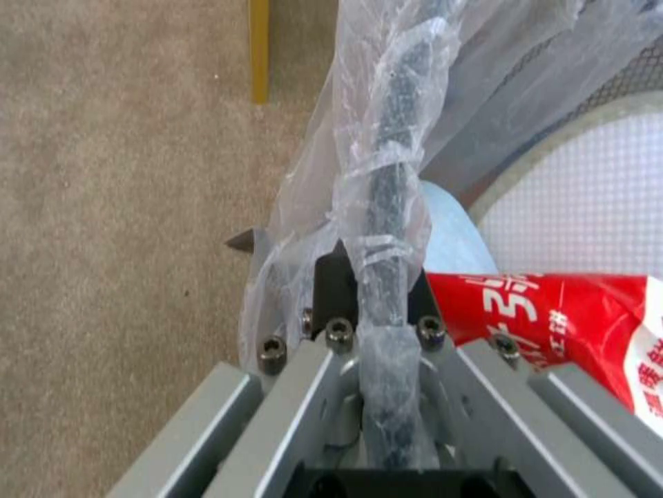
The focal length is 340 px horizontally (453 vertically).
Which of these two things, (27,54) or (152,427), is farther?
(27,54)

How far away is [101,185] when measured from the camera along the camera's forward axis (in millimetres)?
434

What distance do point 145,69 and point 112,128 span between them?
0.10 metres

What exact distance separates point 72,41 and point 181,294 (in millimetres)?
379

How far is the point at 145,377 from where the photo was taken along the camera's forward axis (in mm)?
362

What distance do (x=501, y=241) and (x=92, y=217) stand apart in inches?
17.83

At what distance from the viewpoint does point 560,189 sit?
18.4 centimetres

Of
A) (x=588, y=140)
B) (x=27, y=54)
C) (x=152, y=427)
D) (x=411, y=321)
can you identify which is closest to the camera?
(x=411, y=321)

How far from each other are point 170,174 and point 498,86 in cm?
41.9

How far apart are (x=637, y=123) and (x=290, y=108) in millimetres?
457

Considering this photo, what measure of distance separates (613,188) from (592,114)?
3.1 cm

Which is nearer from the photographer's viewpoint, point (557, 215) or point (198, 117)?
point (557, 215)

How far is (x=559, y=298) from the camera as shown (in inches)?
5.02

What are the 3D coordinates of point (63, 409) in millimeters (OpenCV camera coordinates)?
(-268, 119, 335)

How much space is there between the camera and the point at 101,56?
0.52 metres

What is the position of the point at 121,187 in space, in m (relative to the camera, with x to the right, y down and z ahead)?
(-0.274, -0.063, 0.439)

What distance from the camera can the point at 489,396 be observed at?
0.07 meters

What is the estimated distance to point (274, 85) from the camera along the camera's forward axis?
0.56m

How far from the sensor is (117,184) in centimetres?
43.8

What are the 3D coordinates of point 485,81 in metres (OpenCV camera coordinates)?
(0.078, -0.064, 0.169)

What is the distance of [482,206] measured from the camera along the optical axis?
20.9 centimetres

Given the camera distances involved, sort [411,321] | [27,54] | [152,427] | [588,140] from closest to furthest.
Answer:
1. [411,321]
2. [588,140]
3. [152,427]
4. [27,54]
